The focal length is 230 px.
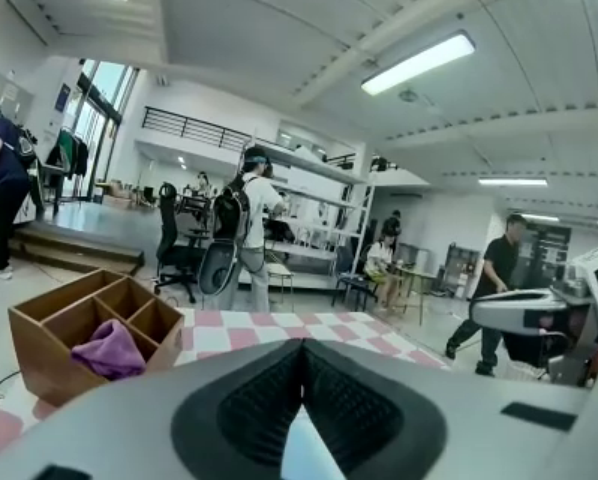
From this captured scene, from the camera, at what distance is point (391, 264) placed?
3271mm

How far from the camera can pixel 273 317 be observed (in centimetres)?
58.5

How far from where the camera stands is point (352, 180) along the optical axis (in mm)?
3499

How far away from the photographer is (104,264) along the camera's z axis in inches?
80.90

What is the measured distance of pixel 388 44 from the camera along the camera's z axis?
1.50 m

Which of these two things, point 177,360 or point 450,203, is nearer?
point 177,360

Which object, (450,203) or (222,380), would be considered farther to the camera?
(450,203)

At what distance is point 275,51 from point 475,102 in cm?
245.7

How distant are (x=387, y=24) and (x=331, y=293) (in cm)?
340.8

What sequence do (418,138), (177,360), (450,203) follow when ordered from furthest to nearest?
(450,203)
(418,138)
(177,360)

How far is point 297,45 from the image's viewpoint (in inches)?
76.12

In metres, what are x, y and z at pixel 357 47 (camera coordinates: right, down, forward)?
(0.558, -1.830, 1.696)

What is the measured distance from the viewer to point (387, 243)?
11.208 ft

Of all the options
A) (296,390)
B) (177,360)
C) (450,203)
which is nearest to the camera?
(296,390)

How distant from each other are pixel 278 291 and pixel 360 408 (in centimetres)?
302.6

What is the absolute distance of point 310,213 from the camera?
4415mm

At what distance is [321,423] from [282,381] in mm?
30

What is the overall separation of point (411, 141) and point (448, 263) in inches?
123.68

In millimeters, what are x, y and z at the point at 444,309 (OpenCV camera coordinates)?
(2740, 1347, 3769)

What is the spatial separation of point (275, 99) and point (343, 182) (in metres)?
1.73

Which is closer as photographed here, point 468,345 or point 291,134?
point 468,345

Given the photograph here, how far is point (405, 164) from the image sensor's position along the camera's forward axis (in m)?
4.35

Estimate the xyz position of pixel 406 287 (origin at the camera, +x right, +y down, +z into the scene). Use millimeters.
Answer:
(1639, 732, 3225)
